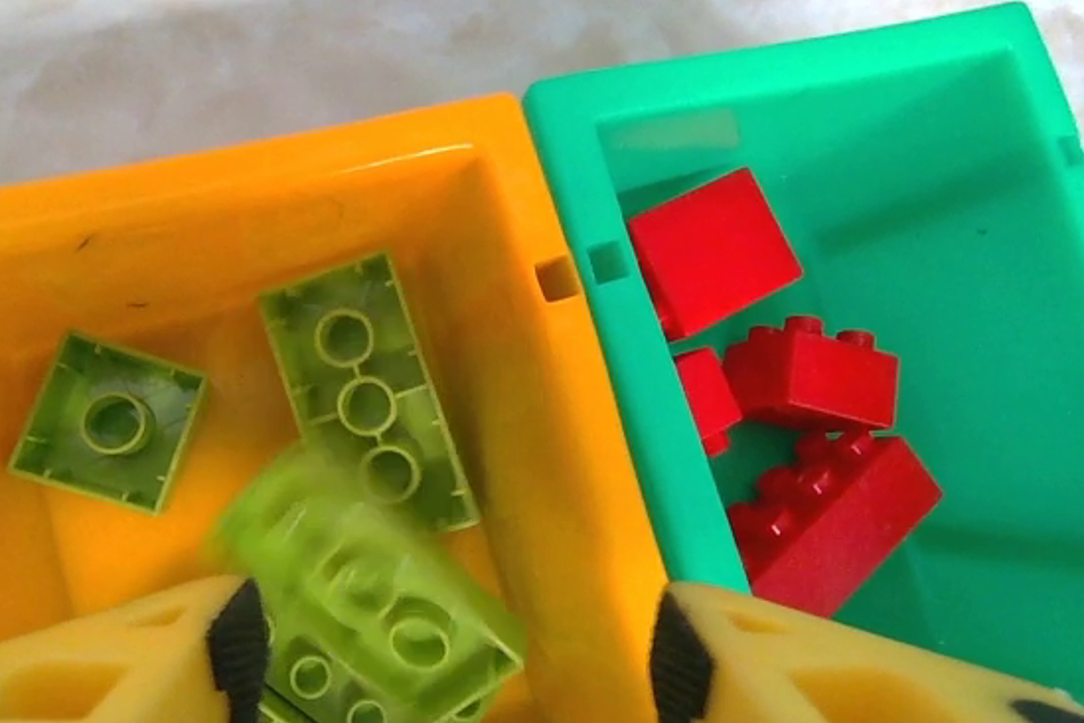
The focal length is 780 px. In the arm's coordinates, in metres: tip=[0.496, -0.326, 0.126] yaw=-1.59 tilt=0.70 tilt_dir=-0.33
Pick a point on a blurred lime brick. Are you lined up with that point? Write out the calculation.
Blurred lime brick: at (368, 595)
Spot straight below the gripper: (368, 566)
Gap right in the image ≈ 0.000 m
Gap up in the image ≈ -0.006 m
Image right, in the arm's axes = (cos(yaw), sin(yaw)) = (cos(-1.59), sin(-1.59)) = (-0.019, -1.000)
Image up, in the arm's axes = (-sin(yaw), cos(yaw)) = (1.000, -0.019)
Move = gap right × image right + gap up × image up = 0.000 × (-0.019, -1.000) + (-0.006) × (1.000, -0.019) = (-0.006, 0.000) m
Target = tip + move = (0.496, -0.326) + (-0.006, 0.000) = (0.490, -0.326) m
Length of the move = √((-0.006)² + 0.000²) = 0.006 m
Lined up (within 0.02 m)? 0.006 < 0.02, so yes
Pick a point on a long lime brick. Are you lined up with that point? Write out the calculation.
Long lime brick: at (370, 398)
Spot straight below the gripper: (368, 566)
Gap right in the image ≈ 0.001 m
Gap up in the image ≈ 0.036 m
Image right, in the arm's axes = (cos(yaw), sin(yaw)) = (cos(-1.59), sin(-1.59)) = (-0.019, -1.000)
Image up, in the arm's axes = (-sin(yaw), cos(yaw)) = (1.000, -0.019)
Move = gap right × image right + gap up × image up = 0.001 × (-0.019, -1.000) + 0.036 × (1.000, -0.019) = (0.036, -0.002) m
Target = tip + move = (0.496, -0.326) + (0.036, -0.002) = (0.532, -0.328) m
Length of the move = √(0.036² + (-0.002)²) = 0.036 m
Lined up (within 0.02 m)? 0.036 ≥ 0.02, so no
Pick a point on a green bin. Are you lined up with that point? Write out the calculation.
Green bin: at (780, 52)
Spot straight below the gripper: (368, 566)
Gap right in the image ≈ 0.071 m
Gap up in the image ≈ 0.099 m
Image right, in the arm's axes = (cos(yaw), sin(yaw)) = (cos(-1.59), sin(-1.59)) = (-0.019, -1.000)
Image up, in the arm's axes = (-sin(yaw), cos(yaw)) = (1.000, -0.019)
Move = gap right × image right + gap up × image up = 0.071 × (-0.019, -1.000) + 0.099 × (1.000, -0.019) = (0.098, -0.073) m
Target = tip + move = (0.496, -0.326) + (0.098, -0.073) = (0.594, -0.399) m
Length of the move = √(0.098² + (-0.073)²) = 0.122 m
Lined up (within 0.02 m)? 0.122 ≥ 0.02, so no
